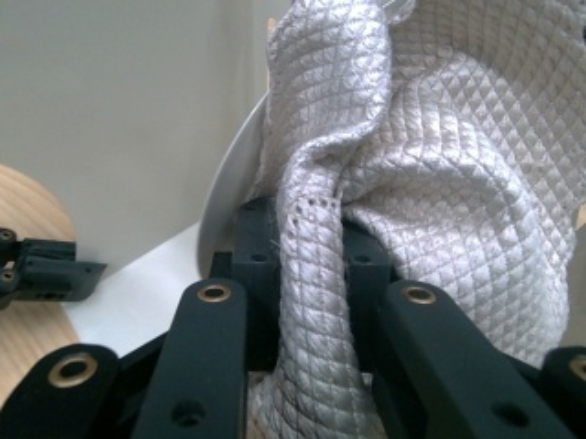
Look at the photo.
Compute the norm of the vector from pixel x=116, y=196 to pixel x=400, y=203.
1) 14.4 cm
2) 3.7 cm
3) 7.3 cm
=> 1)
Compute the norm of the vector from pixel x=6, y=392 to pixel x=499, y=363.
1) 10.9 cm
2) 86.5 cm
3) 43.4 cm
4) 21.7 cm
=> 4)
Compute the norm of the vector from pixel x=99, y=149 to pixel x=381, y=269.
1) 7.1 cm
2) 13.8 cm
=> 2)
